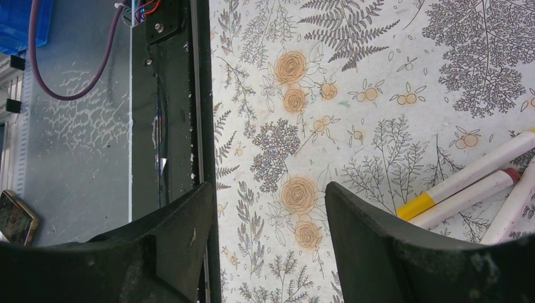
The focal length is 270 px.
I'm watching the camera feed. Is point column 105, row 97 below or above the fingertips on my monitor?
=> above
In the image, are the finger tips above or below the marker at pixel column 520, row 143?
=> below
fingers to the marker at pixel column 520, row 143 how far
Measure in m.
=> 0.205 meters
